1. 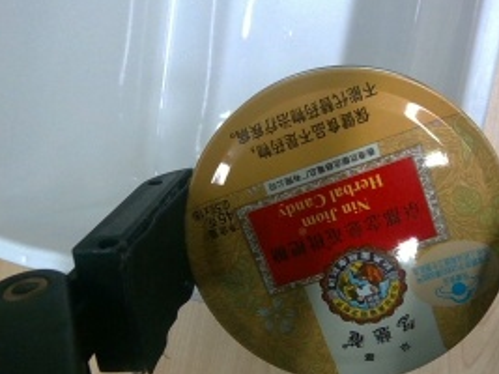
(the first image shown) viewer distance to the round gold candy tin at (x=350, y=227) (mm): 79
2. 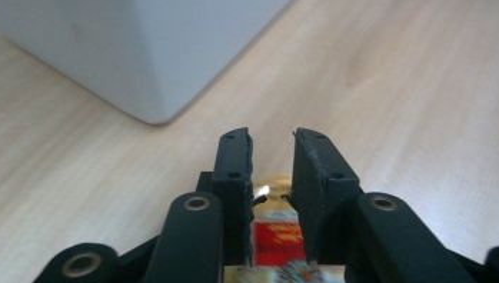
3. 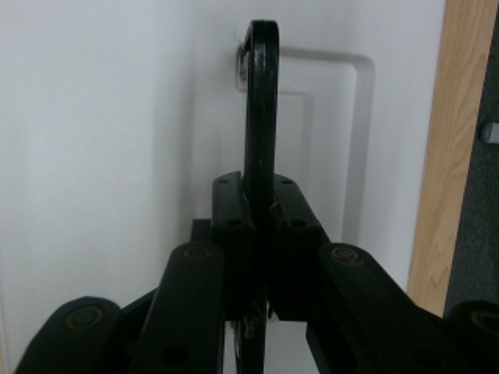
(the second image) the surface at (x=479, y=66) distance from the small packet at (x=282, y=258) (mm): 210
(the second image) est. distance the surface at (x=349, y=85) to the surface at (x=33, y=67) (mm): 210
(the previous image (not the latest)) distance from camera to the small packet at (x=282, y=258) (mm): 119
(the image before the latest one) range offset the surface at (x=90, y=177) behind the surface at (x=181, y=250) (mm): 104
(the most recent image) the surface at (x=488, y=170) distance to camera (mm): 1278
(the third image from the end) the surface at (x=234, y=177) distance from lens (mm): 82
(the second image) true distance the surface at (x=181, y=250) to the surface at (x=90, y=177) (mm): 126
